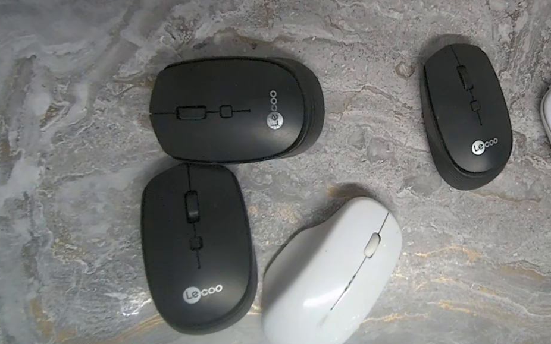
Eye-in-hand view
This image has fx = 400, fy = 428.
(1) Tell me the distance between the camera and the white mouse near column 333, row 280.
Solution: 25.0 centimeters
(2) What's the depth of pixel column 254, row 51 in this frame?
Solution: 25.9 centimeters
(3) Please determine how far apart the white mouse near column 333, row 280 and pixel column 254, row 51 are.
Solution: 14.3 centimeters
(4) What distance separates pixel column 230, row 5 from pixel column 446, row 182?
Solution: 18.1 centimeters
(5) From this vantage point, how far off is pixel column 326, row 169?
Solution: 27.2 centimeters
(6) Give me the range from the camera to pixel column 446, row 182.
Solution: 26.9 centimeters
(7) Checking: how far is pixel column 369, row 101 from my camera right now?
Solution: 26.7 centimeters
